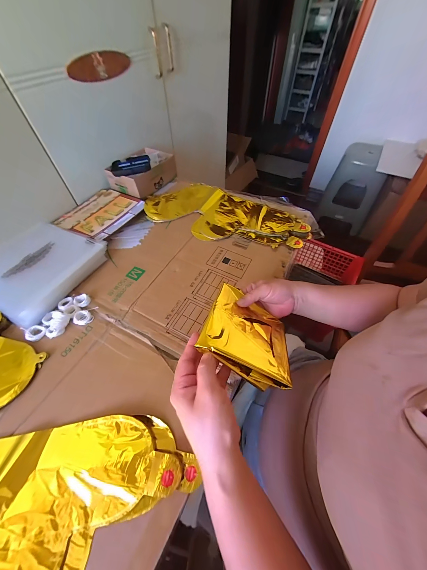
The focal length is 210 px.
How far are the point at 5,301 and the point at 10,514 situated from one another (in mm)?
333

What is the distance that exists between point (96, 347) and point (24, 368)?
11.1 centimetres

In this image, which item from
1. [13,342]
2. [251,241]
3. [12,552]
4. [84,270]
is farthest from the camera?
[251,241]

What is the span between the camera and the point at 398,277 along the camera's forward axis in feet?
2.869

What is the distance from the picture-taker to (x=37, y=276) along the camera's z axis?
0.451 m

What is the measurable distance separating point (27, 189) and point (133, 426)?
605 mm

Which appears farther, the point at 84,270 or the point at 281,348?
the point at 84,270

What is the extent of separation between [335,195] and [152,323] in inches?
78.32

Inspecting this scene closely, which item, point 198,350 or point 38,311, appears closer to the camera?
point 198,350

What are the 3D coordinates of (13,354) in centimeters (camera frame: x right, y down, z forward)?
(-34.3, 11.9, 36.2)

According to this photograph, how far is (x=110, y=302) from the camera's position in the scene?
1.413 feet

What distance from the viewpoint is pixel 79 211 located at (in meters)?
0.602

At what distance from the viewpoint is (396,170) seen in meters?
1.519

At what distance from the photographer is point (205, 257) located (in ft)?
1.647

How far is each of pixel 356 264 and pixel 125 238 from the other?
88.8 cm

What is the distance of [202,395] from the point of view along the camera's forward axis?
21.6 cm

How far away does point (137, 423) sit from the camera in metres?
0.301

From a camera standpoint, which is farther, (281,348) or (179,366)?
(281,348)

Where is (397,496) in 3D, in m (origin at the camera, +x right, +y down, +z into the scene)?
(0.124, 0.142, 0.142)

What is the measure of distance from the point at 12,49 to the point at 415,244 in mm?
1593

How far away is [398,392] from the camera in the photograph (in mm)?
184

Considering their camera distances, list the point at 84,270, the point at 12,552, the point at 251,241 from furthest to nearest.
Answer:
the point at 251,241, the point at 84,270, the point at 12,552

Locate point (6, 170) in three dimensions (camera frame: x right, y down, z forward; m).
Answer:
(-0.477, -0.265, 0.487)
